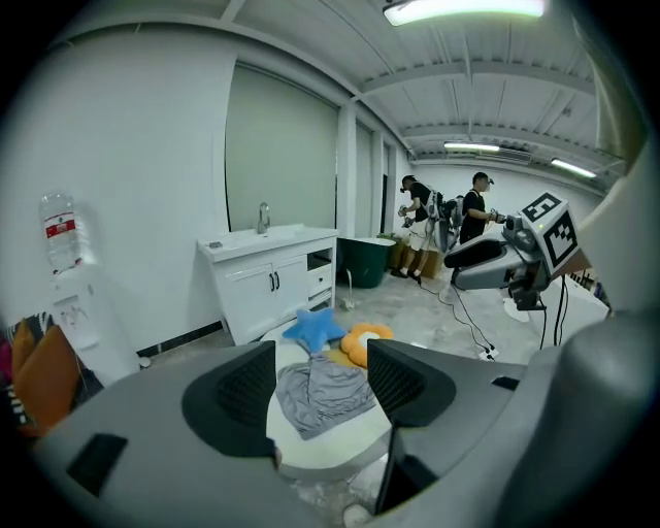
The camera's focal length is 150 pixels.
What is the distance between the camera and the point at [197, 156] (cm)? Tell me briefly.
About 76.5 centimetres.

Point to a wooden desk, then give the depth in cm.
I can't spot any wooden desk.

